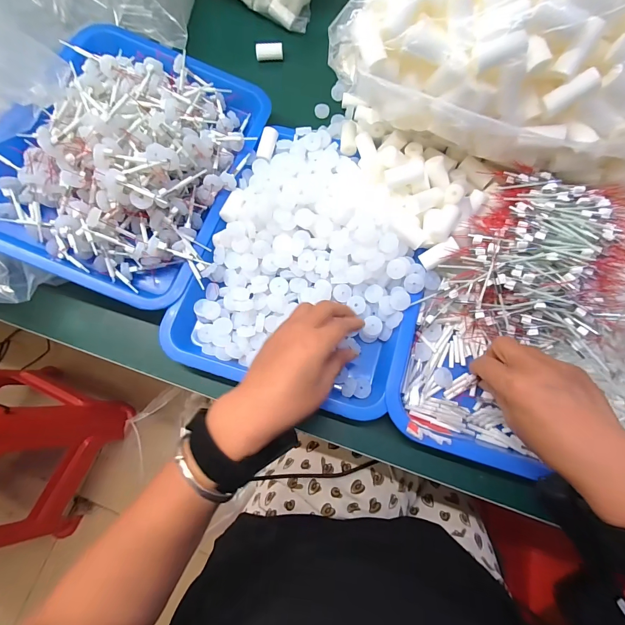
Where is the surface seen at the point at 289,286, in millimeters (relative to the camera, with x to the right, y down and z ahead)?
(-26, -29, 379)

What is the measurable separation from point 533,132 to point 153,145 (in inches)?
14.92

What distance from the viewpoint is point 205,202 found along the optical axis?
402 mm

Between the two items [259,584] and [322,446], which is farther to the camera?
[322,446]

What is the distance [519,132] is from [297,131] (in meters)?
0.251

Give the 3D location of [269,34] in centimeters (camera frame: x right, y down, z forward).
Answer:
(-7.0, -45.4, 54.1)

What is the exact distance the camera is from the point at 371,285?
14.76 inches

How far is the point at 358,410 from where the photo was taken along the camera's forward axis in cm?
33.5

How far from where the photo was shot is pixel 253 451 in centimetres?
25.1

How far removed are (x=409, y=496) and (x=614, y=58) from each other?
51.2cm

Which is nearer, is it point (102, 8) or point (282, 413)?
point (282, 413)

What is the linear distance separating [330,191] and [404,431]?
275mm

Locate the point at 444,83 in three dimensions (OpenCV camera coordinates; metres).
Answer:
(0.121, -0.209, 0.304)

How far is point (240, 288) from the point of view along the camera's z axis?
37.4cm

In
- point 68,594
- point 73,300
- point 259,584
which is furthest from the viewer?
point 73,300

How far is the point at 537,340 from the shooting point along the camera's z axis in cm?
34.6

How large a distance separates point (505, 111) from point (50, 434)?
1103mm

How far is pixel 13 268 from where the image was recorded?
1.229ft

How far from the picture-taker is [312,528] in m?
0.386

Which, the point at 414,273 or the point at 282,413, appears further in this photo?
the point at 414,273

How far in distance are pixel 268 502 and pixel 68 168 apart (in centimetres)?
45.9

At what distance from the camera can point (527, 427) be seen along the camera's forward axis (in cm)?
27.1

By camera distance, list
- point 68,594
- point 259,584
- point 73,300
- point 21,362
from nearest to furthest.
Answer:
point 68,594 < point 259,584 < point 73,300 < point 21,362
